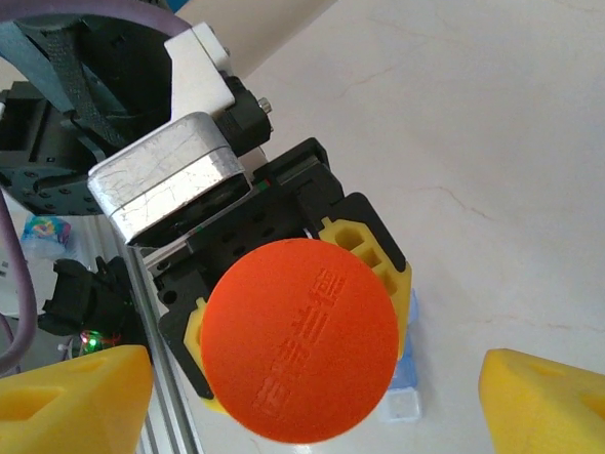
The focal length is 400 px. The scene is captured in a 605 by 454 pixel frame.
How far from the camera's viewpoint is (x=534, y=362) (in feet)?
0.269

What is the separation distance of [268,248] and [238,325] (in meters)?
0.021

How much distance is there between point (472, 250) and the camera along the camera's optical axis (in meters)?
0.423

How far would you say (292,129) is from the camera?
0.608m

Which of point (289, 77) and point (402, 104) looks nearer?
point (402, 104)

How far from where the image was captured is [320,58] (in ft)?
2.100

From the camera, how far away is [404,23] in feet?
1.938

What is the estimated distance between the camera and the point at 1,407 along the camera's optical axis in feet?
0.231

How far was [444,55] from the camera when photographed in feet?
1.763

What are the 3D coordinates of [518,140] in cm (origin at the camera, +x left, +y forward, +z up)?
(-24.4, 44.6, 9.7)

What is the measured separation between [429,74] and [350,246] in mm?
444

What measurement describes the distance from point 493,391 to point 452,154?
0.430 m

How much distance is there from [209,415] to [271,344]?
447 millimetres

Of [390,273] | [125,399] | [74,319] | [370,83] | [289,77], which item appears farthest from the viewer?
[289,77]

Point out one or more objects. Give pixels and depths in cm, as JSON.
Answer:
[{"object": "cap", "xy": [299, 340], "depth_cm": 9.8}]

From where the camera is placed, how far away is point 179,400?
0.513 m

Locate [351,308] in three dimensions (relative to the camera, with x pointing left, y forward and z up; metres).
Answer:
(-0.012, 0.101, -0.020)

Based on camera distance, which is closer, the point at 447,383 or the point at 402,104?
the point at 447,383
